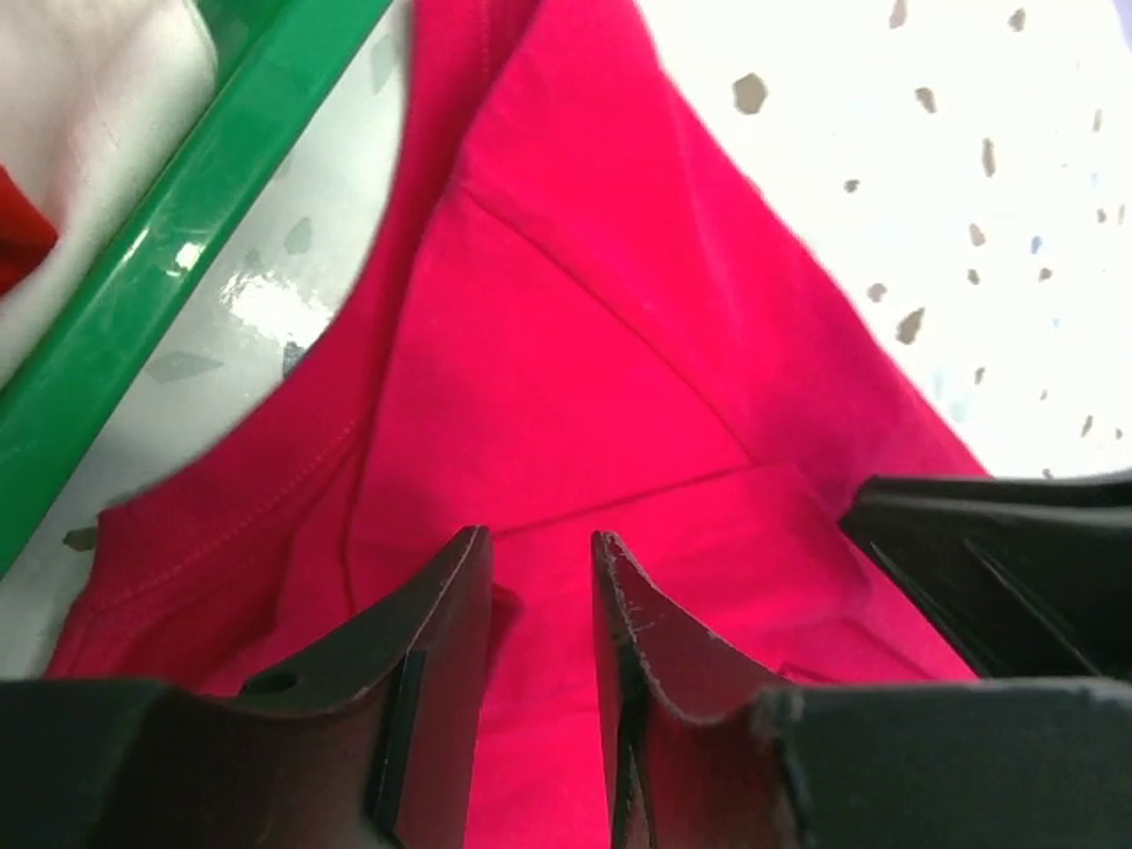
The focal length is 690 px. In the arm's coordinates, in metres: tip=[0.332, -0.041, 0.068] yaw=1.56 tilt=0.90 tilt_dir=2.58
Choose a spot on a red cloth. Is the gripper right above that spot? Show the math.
Red cloth: pixel (584, 340)
Where the gripper would land: (446, 503)
Gap right in the picture ≈ 0.046 m
Gap up in the picture ≈ 0.044 m
Picture right, in the arm's axes = (cos(yaw), sin(yaw)) = (cos(1.56), sin(1.56)) = (0.011, 1.000)
Picture up, in the arm's axes = (-sin(yaw), cos(yaw)) = (-1.000, 0.011)
Move = gap right * picture right + gap up * picture up = 0.046 * (0.011, 1.000) + 0.044 * (-1.000, 0.011) = (-0.043, 0.046) m
Target = tip + move = (0.332, -0.041) + (-0.043, 0.046) = (0.289, 0.005) m
Length of the move = sqrt((-0.043)^2 + 0.046^2) = 0.063 m
Lined up (within 0.02 m)? 0.063 >= 0.02, so no
